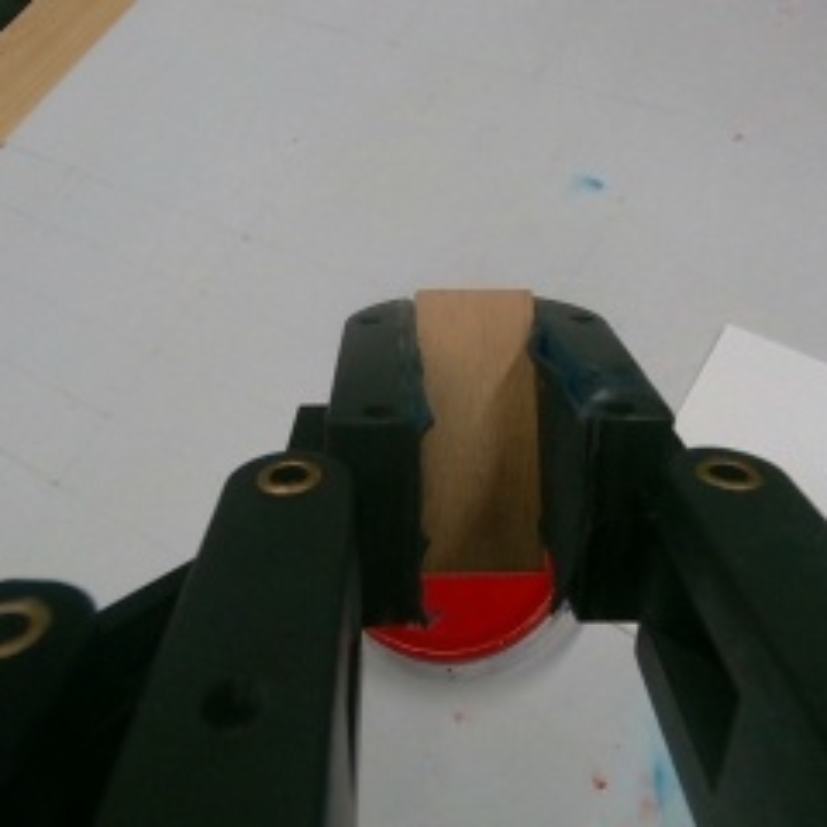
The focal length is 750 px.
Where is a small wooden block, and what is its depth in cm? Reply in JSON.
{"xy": [473, 322], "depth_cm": 10.9}
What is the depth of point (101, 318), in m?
0.297
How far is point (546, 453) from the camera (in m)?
0.102
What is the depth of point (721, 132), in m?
0.287
